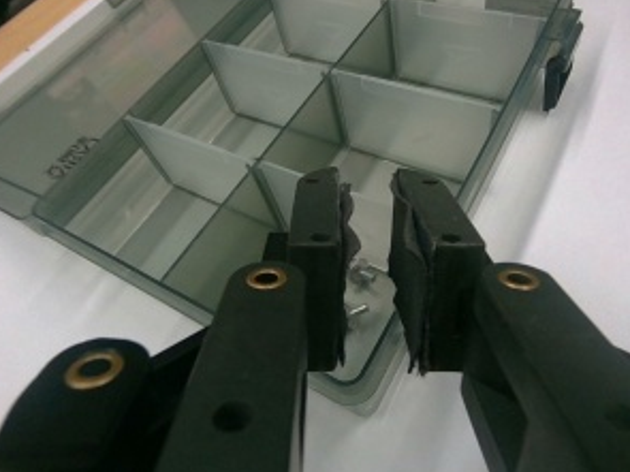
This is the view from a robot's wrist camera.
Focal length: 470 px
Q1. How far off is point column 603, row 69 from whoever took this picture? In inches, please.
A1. It's 7.8 in away.

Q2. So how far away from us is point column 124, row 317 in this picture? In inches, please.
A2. About 7.1 in.

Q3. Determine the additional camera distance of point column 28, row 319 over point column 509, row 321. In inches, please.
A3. Roughly 4.9 in.

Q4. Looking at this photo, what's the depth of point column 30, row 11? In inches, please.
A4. Close to 15.2 in.

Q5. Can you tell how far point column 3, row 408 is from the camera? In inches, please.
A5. It's about 6.7 in away.

